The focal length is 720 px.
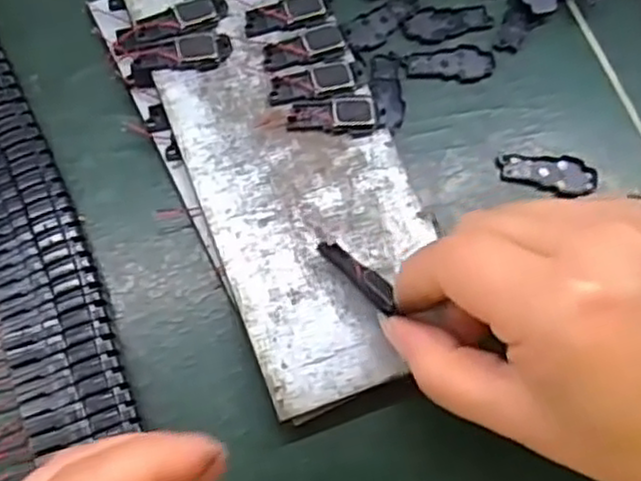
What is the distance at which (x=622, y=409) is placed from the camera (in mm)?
197

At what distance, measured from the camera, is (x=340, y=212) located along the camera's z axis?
0.904 ft

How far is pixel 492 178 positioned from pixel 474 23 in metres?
0.074

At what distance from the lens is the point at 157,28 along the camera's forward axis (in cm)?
29.0

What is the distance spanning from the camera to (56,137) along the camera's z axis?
293mm

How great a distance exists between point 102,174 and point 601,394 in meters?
0.199

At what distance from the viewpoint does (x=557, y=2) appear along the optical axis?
328 millimetres

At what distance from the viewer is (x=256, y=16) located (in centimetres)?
29.9

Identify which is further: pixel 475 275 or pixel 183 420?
pixel 183 420

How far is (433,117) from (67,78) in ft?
0.515

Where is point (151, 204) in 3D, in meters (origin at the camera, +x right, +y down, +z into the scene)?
(-0.069, -0.015, 0.286)

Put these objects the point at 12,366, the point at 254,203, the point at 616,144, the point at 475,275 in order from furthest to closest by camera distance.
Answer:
1. the point at 616,144
2. the point at 254,203
3. the point at 12,366
4. the point at 475,275

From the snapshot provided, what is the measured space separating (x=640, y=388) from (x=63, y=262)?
18.9 centimetres

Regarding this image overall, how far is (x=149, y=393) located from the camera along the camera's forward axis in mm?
263

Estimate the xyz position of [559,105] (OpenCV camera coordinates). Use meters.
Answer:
(0.101, -0.058, 0.322)

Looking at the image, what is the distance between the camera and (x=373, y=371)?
258 mm

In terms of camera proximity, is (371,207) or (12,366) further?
(371,207)

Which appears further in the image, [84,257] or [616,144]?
[616,144]

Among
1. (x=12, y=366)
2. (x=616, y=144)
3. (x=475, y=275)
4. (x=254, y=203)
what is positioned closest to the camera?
(x=475, y=275)

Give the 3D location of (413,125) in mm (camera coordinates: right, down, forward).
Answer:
(38, -48, 309)

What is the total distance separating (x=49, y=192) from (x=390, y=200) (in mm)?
129

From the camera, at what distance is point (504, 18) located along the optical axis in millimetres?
333

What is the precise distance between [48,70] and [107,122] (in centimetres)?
3.6
